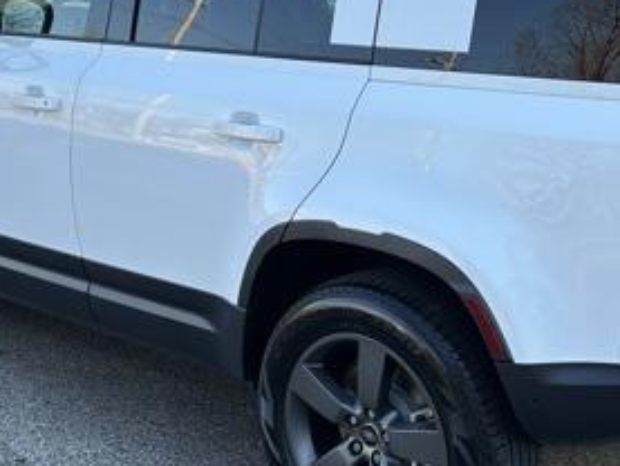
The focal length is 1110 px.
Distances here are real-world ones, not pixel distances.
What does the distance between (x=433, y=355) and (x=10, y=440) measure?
74.1 inches

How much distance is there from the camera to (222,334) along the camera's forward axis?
3.42 meters

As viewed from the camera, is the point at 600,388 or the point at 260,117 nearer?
the point at 600,388

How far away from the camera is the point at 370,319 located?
9.58 feet

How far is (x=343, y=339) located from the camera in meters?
3.04

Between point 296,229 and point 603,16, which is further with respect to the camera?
point 296,229

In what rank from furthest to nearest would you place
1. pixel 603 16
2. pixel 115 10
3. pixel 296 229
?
pixel 115 10 → pixel 296 229 → pixel 603 16

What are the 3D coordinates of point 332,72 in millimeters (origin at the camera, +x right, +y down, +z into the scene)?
(63, -444, 3064)

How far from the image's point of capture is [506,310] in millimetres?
2647

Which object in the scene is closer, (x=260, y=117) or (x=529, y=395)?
(x=529, y=395)

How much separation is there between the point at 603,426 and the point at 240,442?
1.70m

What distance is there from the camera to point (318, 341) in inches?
122

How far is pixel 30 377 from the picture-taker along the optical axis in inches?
182

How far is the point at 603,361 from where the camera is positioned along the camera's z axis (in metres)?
2.55

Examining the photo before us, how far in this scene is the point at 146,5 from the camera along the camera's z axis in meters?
3.69

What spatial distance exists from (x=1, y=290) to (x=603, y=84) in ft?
8.69

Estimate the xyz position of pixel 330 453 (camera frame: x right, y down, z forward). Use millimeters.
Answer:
(59, 616, 3141)

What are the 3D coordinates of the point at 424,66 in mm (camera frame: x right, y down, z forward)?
(297, -433, 2851)

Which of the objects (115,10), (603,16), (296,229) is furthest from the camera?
(115,10)

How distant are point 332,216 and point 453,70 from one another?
1.68ft

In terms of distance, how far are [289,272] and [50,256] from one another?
1.10m

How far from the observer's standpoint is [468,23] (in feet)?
9.10

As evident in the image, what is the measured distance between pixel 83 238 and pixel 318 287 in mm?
1062
